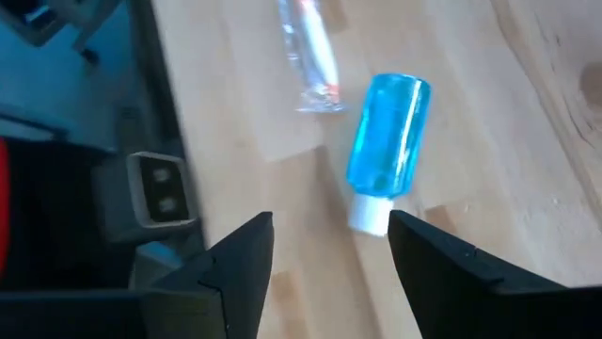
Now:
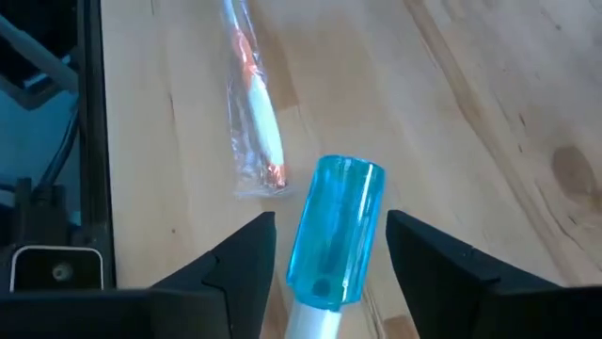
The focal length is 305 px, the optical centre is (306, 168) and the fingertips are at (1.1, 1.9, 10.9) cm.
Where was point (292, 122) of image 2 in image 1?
[344, 45]
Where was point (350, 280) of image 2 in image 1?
[400, 176]
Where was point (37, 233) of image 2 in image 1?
[130, 143]
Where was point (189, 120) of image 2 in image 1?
[247, 44]
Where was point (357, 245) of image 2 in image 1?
[407, 149]
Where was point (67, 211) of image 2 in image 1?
[144, 125]
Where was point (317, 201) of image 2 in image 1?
[372, 113]
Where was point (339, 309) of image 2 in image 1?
[391, 199]
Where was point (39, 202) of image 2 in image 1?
[128, 118]
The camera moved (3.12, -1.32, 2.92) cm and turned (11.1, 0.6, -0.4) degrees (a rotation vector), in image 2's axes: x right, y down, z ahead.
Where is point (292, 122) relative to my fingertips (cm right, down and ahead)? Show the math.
In image 1: (344, 45)
Lens distortion: small
Corrected for the turn = (344, 45) rotated by (-11.1, -0.6, 0.4) degrees = (339, 110)
Disparity in x = 339 - 292 = 47 px
Pixels from centre = 339 - 306 = 33 px
Depth = (focal length * move right - pixels from centre * move ahead) / disparity = (305 * 3.12 - 33 * 2.92) / 47 = (951.6 - 96.36) / 47 = 855.24 / 47 = 18.2 cm
Right of the camera = (x - centre x) * depth / focal length = (292 - 306) * 18.2 / 305 = -0.8 cm
Down from the camera = (y - centre y) * depth / focal length = (122 - 168) * 18.2 / 305 = -2.7 cm
Offset = (right, down, depth) - fingertips = (-0.8, -2.7, 18.2) - (1.1, 1.9, 10.9) = (-1.9, -4.6, 7.3) cm
Between the fingers? no
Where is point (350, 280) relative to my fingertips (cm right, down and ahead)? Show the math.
In image 1: (400, 176)
Lens distortion: small
Corrected for the turn = (400, 176) rotated by (-11.1, -0.6, 0.4) degrees = (398, 237)
Disparity in x = 398 - 350 = 48 px
Pixels from centre = 398 - 306 = 92 px
Depth = (focal length * move right - pixels from centre * move ahead) / disparity = (305 * 3.12 - 92 * 2.92) / 48 = (951.6 - 268.64) / 48 = 682.96 / 48 = 14.2 cm
Right of the camera = (x - centre x) * depth / focal length = (350 - 306) * 14.2 / 305 = 2.0 cm
Down from the camera = (y - centre y) * depth / focal length = (280 - 168) * 14.2 / 305 = 5.2 cm
Offset = (right, down, depth) - fingertips = (2.0, 5.2, 14.2) - (1.1, 1.9, 10.9) = (0.9, 3.3, 3.3) cm
Between the fingers? no
